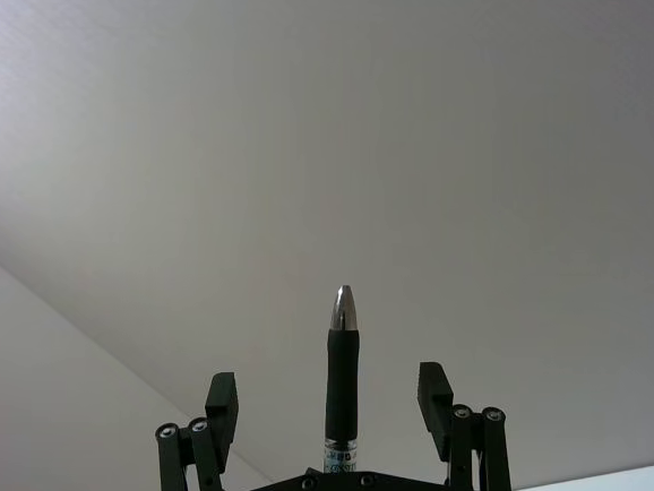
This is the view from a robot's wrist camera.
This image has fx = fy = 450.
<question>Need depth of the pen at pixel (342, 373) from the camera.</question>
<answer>15.1 cm.</answer>
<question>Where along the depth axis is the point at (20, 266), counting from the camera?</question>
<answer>75.5 cm.</answer>
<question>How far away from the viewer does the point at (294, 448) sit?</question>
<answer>69.2 cm.</answer>
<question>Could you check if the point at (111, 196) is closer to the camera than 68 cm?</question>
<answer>Yes.</answer>
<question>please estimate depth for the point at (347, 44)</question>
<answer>26.8 cm.</answer>
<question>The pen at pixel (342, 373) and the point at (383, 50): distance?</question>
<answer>19.5 cm.</answer>
